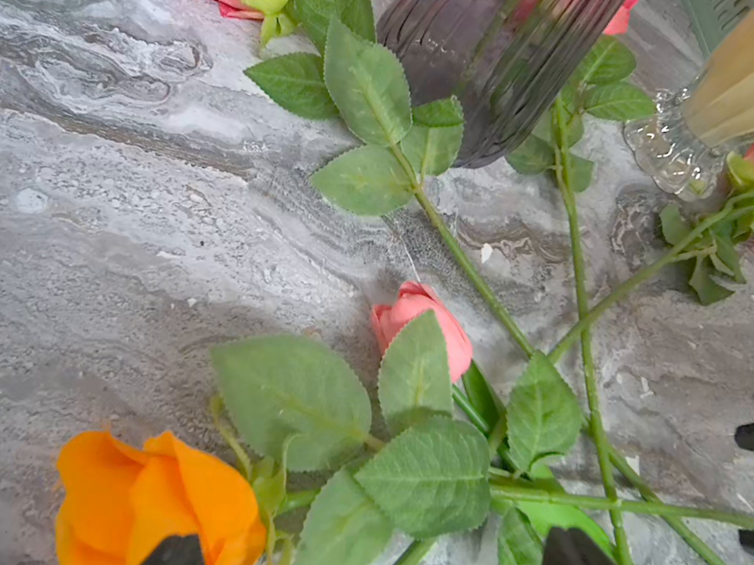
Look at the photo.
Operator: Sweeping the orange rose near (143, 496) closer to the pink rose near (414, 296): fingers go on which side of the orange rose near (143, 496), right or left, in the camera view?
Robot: left
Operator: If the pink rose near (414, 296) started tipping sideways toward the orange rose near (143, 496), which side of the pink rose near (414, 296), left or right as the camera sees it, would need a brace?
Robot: left
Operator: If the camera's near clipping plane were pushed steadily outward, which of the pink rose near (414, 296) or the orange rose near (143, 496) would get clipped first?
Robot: the orange rose
